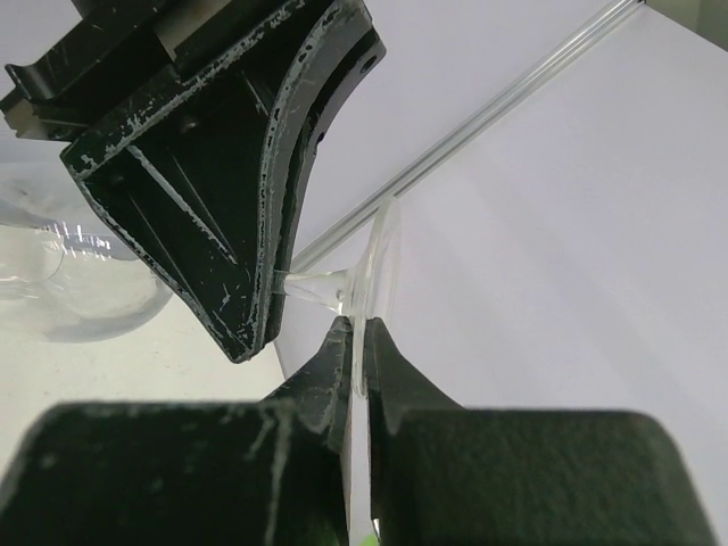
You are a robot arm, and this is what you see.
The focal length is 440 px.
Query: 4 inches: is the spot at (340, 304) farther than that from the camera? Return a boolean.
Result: True
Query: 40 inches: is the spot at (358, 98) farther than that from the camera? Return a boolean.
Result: False
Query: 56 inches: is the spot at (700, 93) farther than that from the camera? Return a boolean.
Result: False
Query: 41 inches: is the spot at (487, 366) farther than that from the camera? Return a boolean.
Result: False
